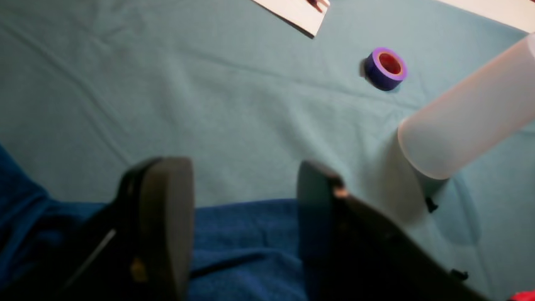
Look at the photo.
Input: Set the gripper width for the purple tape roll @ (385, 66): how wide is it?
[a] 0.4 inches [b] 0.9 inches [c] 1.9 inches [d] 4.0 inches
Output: c
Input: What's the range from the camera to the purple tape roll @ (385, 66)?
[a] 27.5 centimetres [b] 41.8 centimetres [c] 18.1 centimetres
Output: b
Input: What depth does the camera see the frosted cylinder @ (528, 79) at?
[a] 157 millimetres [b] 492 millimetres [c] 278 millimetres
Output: c
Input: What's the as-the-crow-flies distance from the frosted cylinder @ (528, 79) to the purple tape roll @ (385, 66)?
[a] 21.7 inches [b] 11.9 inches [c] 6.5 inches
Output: c
